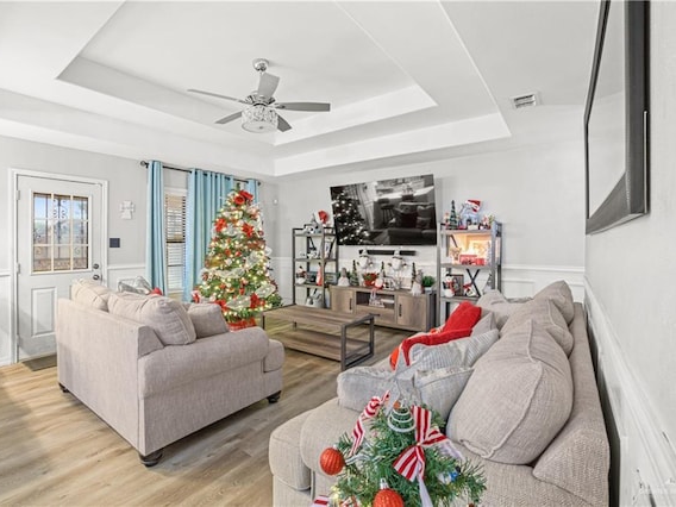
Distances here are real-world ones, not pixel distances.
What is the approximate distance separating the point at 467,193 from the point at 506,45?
2956 mm

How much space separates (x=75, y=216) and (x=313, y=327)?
323 centimetres

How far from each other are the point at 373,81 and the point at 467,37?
1704mm

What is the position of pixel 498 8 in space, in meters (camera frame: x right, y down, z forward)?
(0.82, -1.26, 1.99)

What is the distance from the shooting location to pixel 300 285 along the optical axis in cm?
655

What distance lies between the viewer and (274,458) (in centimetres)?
147

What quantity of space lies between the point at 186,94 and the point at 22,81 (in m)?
1.44

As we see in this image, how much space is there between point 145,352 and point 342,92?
3.23 meters

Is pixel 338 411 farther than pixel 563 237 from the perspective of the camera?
No

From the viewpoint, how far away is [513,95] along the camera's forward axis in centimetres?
309

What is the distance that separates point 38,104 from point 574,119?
16.7 ft

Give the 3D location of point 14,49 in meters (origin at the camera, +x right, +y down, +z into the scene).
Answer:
(-2.36, -1.49, 2.70)

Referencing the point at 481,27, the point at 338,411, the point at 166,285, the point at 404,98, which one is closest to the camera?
the point at 338,411

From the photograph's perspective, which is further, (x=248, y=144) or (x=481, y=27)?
(x=248, y=144)

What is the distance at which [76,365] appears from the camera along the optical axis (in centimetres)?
284

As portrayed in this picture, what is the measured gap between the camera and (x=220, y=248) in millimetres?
4682

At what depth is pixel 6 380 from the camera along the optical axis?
11.3 feet

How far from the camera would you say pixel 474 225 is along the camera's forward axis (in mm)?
4958

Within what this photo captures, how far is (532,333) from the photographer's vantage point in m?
1.40

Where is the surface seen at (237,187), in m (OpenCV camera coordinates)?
(-1.37, -0.89, 5.11)

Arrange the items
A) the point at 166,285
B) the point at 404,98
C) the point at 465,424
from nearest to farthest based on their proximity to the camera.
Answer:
the point at 465,424, the point at 404,98, the point at 166,285

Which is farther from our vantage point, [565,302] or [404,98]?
[404,98]

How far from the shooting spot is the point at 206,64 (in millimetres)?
3441
